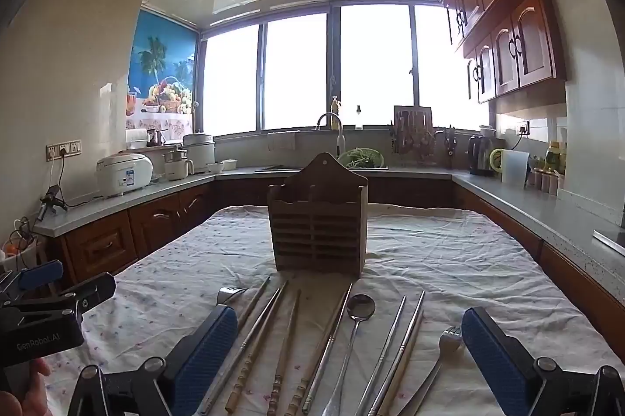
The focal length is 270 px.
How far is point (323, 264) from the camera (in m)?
0.42
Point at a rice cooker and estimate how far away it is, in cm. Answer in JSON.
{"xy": [120, 173], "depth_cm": 98.8}
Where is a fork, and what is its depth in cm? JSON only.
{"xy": [450, 340], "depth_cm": 24.0}
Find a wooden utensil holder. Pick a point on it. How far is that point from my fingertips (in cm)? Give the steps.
Where the fingertips would meet: at (350, 303), depth ≈ 12.9 cm
Wooden utensil holder: at (317, 212), depth ≈ 39.2 cm
Ahead = object depth - fingertip depth = 39.2 - 12.9 = 26.3 cm
Right of the fingertips ≈ -4.7 cm
Down from the fingertips ≈ -6.1 cm
Straight-line distance = √(ahead² + right² + down²) = √(26.3² + (-4.7)² + (-6.1)²) = 27.4 cm
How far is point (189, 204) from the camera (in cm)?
133.6
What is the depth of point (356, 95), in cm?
198.0
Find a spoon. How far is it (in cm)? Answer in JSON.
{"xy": [360, 305], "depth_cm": 31.3}
